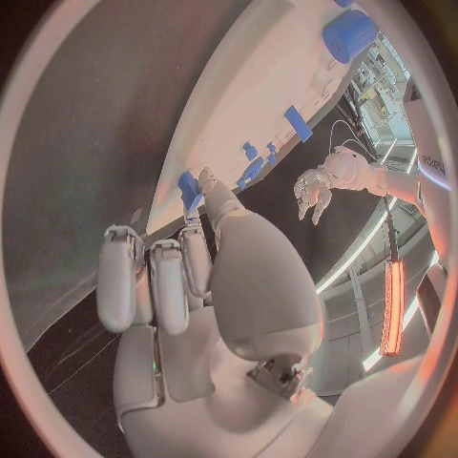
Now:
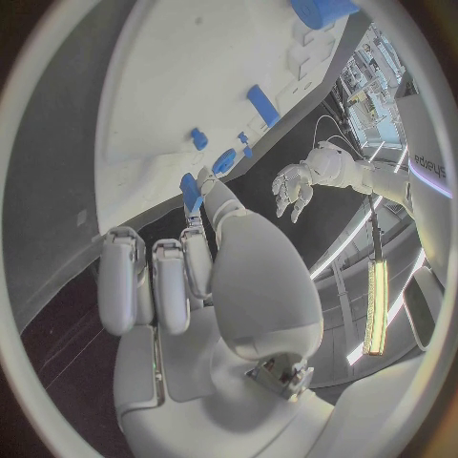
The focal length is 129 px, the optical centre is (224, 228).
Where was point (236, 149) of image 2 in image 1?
[263, 157]
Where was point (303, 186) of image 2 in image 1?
[322, 190]
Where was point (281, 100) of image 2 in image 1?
[304, 112]
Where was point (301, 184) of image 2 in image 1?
[320, 188]
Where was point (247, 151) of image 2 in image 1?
[271, 157]
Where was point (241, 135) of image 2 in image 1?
[270, 144]
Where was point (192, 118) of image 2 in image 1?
[247, 134]
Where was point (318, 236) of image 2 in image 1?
[335, 239]
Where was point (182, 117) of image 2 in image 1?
[242, 133]
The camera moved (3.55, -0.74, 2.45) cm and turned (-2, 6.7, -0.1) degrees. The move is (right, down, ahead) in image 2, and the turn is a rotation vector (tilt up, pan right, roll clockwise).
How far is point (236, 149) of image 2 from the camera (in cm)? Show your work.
In image 1: (263, 157)
Lens distortion: too large to triangulate
Depth by eye: about 28.4 cm
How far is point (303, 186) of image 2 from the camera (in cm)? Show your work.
In image 1: (322, 190)
Lens distortion: too large to triangulate
Depth by eye: about 29.2 cm
